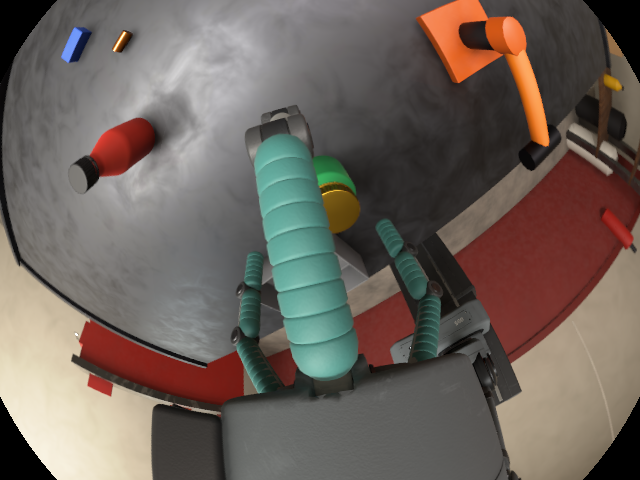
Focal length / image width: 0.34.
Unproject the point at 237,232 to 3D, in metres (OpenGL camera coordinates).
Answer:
(-0.137, 0.012, -0.339)

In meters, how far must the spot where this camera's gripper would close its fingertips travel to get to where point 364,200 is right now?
0.183

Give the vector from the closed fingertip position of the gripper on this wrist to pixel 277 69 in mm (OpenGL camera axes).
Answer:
(-41, 173, -17)

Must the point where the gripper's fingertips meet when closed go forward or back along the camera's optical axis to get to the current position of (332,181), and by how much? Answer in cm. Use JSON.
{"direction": "forward", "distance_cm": 5.1}

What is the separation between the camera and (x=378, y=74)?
20.7 cm

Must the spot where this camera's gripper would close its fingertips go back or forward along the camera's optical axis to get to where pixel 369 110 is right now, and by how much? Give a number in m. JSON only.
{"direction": "forward", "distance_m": 0.066}

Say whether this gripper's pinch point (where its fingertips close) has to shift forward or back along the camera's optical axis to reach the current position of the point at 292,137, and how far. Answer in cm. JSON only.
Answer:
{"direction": "back", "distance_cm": 12.3}

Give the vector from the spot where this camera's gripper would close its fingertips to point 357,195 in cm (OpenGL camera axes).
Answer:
(6.7, 4.4, -15.3)

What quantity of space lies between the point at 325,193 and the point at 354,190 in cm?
5.2

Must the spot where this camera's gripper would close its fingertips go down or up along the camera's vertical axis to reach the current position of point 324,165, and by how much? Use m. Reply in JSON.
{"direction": "up", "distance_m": 0.062}

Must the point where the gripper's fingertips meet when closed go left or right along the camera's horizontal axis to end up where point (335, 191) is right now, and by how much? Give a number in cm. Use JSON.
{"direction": "right", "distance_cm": 2.3}

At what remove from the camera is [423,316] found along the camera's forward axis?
4.53 inches

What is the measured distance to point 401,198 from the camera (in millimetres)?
341

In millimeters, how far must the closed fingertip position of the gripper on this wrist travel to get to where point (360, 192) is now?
173

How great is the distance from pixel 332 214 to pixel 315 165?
70 millimetres

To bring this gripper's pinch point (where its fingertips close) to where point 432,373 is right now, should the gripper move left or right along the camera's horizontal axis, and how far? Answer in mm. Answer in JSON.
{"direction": "right", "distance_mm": 34}

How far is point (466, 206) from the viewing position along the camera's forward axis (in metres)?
0.374

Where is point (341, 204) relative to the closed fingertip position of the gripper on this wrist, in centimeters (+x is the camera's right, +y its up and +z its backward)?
(3.0, 1.1, -4.4)

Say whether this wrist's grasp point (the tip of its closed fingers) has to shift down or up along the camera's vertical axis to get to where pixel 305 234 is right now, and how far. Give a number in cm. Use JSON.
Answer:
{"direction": "down", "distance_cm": 2.4}

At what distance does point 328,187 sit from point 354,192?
0.150 ft
